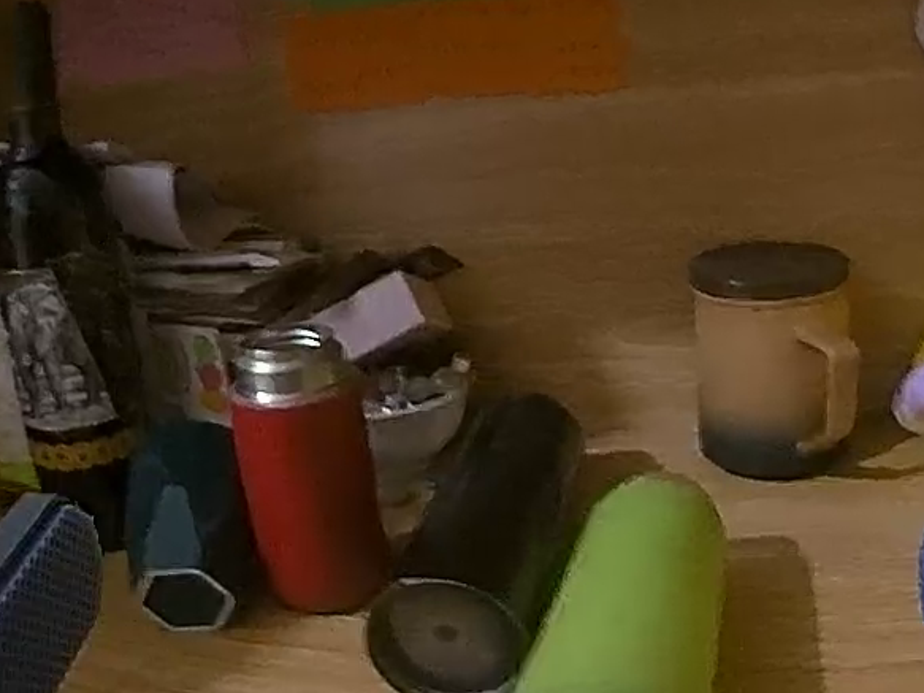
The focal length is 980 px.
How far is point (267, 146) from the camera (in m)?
0.626
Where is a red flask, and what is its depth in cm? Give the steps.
Position in the image: (298, 394)
Edges: (241, 482), (372, 460)
Size in the image = sqrt((372 - 241)^2 + (482 - 460)^2) = 133 px
Physical size ≈ 5.9 cm
Depth = focal length * physical size / size in the image = 980 * 5.9 / 133 = 43.5 cm
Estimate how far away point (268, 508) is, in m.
0.410
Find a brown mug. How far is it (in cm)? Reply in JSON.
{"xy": [774, 300], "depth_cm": 48.5}
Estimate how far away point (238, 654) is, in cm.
39.1
